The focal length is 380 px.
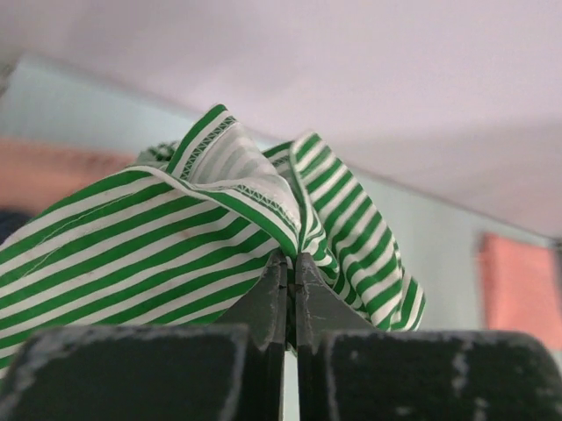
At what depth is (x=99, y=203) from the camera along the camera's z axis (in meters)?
0.16

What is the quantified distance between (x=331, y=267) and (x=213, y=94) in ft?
1.32

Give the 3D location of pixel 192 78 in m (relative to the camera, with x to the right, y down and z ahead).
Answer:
(-0.108, -0.162, 0.469)

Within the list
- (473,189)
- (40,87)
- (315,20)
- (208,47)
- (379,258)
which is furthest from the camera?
(473,189)

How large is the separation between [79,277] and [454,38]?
0.38 m

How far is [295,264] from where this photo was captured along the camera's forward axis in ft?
0.41

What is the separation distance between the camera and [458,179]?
652mm

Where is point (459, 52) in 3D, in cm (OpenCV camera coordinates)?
(18.6, -16.5, 38.2)

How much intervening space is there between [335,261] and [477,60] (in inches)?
13.84

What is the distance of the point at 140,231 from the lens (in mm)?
159

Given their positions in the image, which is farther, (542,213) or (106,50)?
(542,213)

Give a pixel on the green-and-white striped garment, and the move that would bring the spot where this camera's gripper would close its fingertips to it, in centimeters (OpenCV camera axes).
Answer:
(142, 238), offset (-6.2, -0.8, 0.9)

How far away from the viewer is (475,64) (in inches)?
15.54

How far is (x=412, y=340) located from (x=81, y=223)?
159 mm

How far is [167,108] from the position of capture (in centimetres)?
52.9

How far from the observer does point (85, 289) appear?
15.6cm

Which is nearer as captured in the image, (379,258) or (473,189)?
(379,258)

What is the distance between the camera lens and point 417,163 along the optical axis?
0.61 metres
